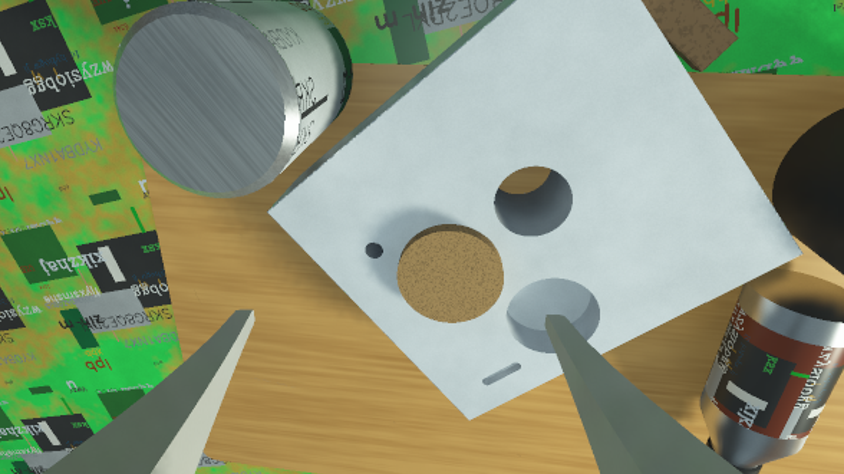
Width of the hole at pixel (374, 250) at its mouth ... 1 centimetre
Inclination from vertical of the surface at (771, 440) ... 80 degrees
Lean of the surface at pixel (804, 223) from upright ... 2 degrees
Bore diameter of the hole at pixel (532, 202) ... 4 centimetres
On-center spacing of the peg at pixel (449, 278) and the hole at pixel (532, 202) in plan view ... 6 centimetres
